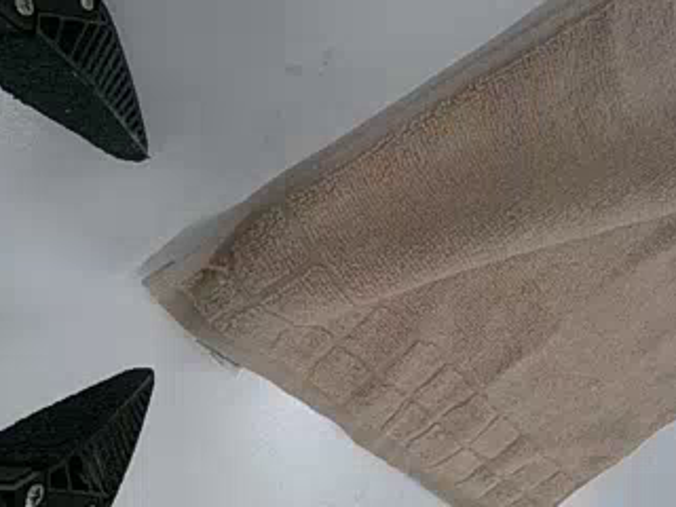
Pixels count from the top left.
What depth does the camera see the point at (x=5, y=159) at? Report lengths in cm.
Around 16.7 cm.

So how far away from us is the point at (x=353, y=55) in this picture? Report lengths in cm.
Around 17.4 cm.

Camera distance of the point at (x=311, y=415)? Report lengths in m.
Around 0.252 m.

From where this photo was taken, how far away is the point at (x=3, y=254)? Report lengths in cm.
Around 18.1 cm.

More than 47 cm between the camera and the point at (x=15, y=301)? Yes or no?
No.

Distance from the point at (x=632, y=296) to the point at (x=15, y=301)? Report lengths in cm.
Around 30.9 cm.

